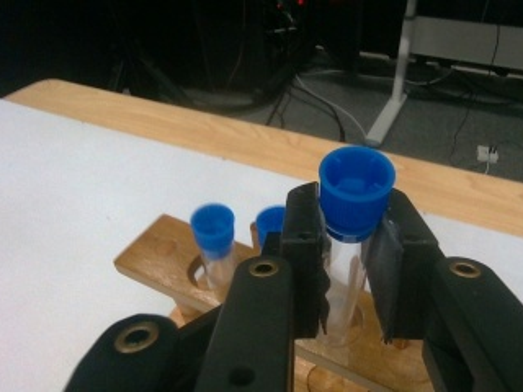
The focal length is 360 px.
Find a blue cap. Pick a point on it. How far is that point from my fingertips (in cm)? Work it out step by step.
Where the fingertips would meet: pixel (336, 216), depth: about 11.2 cm
Blue cap: pixel (355, 169), depth: about 8.5 cm
Ahead = object depth - fingertip depth = 8.5 - 11.2 = -2.7 cm
Right of the fingertips: about 0.2 cm
Down from the fingertips: about -1.3 cm
Total distance = sqrt(ahead^2 + right^2 + down^2) = sqrt((-2.7)^2 + 0.2^2 + (-1.3)^2) = 3.0 cm
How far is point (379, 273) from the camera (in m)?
0.086
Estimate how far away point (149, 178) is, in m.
0.343
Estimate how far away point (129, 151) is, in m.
0.376
